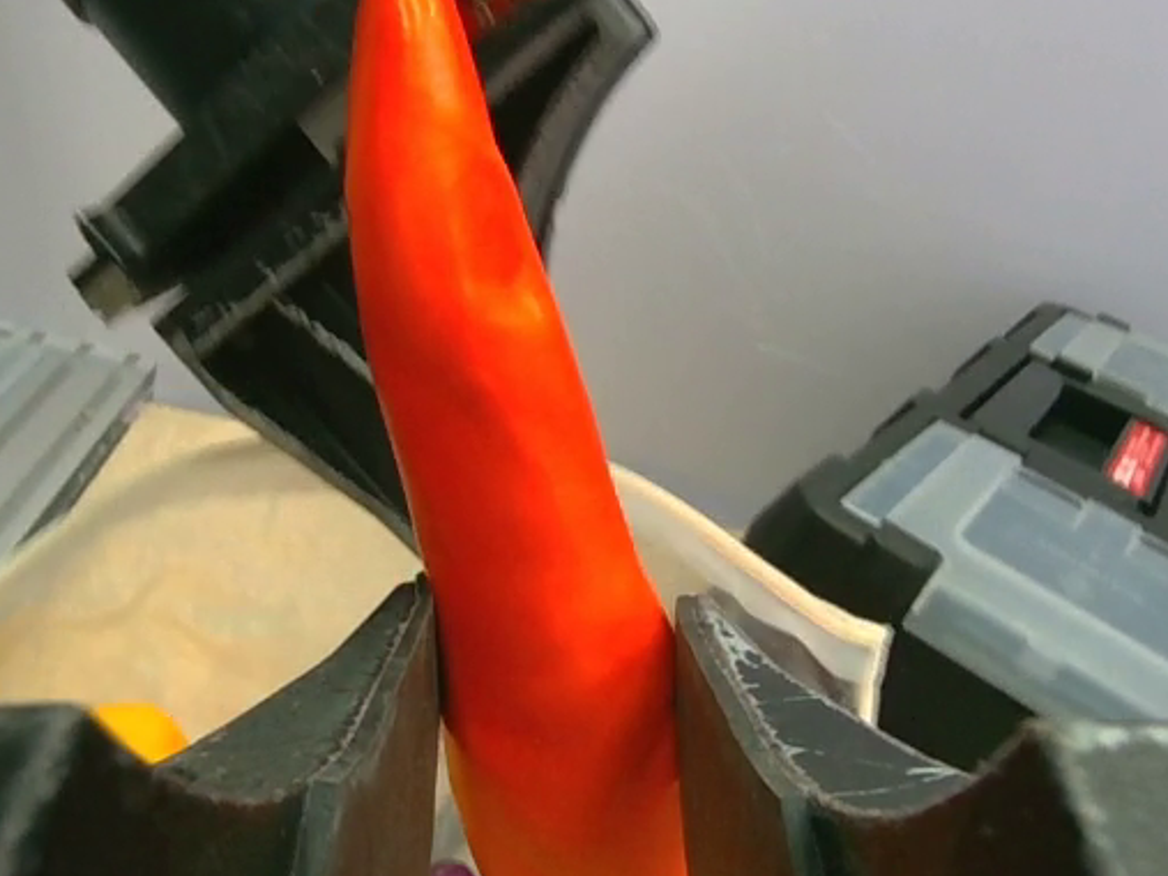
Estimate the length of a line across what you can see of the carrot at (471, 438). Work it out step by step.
True span ~ 2.5 cm
Edge pixels: (395, 454), (594, 413)
Span in the image = sqrt((594 - 395)**2 + (454 - 413)**2) = 203 px
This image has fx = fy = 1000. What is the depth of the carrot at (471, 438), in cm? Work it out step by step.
Depth = focal length * true span / span in the image = 1000 * 2.5 / 203 = 12.3 cm
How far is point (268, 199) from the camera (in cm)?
16.9
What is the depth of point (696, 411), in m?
0.66
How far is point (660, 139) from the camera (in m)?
0.58
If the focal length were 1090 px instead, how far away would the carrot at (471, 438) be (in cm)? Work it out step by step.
Depth = focal length * true span / span in the image = 1090 * 2.5 / 203 = 13.4 cm
